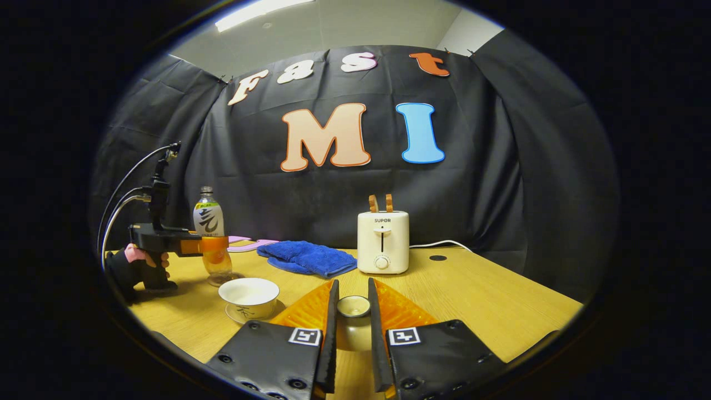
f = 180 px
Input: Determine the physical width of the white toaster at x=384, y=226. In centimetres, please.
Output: 13 cm.
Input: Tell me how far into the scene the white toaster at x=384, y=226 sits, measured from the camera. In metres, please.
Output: 0.41 m.
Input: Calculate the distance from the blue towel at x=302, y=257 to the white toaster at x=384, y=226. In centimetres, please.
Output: 26 cm.
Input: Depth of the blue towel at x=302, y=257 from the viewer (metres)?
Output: 0.48 m.
